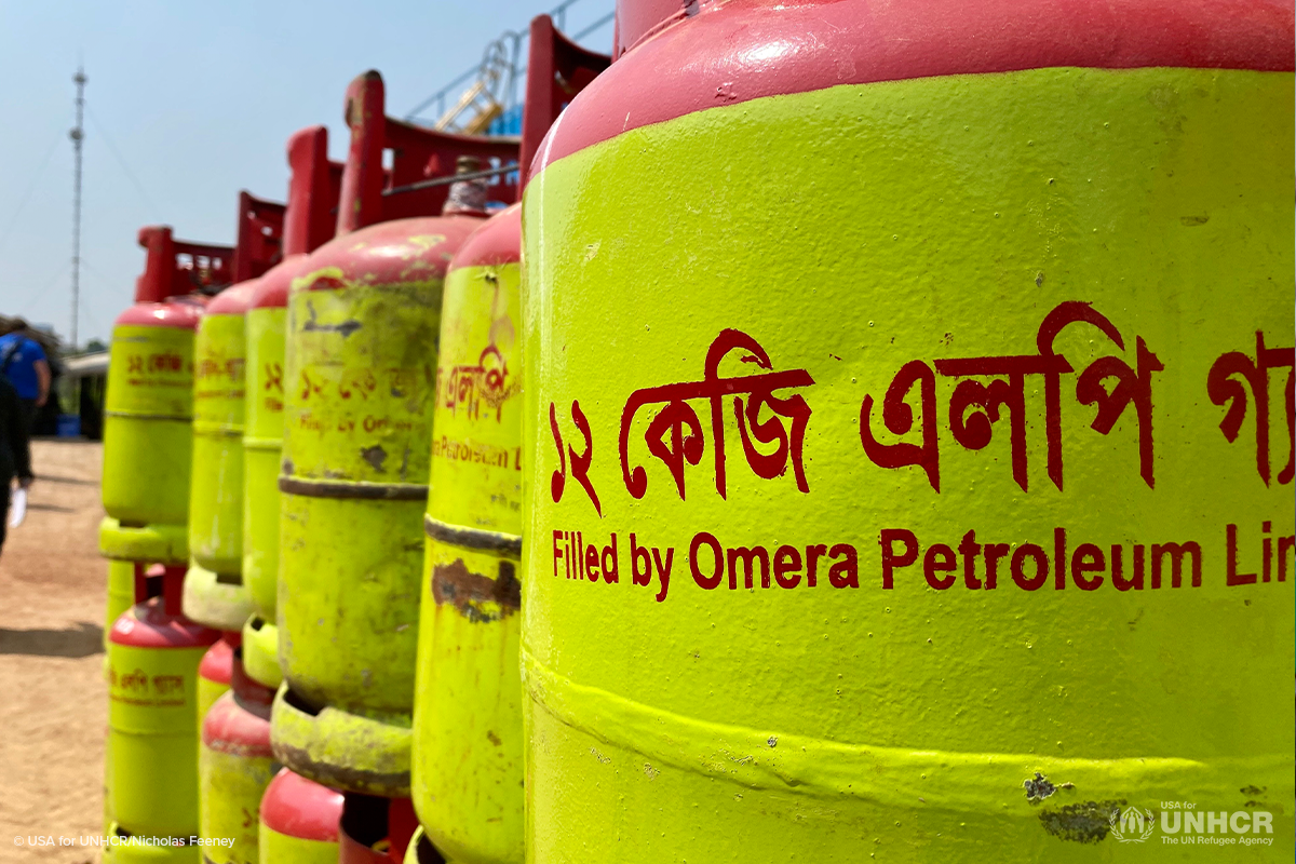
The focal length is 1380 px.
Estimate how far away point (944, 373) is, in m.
0.622
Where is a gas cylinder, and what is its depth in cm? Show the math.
Position in the image: (365, 450)
Endpoints: (329, 783), (376, 72)
Size in the image = sqrt((376 - 329)**2 + (783 - 72)**2) = 713 px
Real size ~ 59.0 cm
Depth = focal length * real size / size in the image = 1380 * 59.0 / 713 = 114.2 cm
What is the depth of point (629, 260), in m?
0.682
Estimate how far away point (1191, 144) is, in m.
0.617
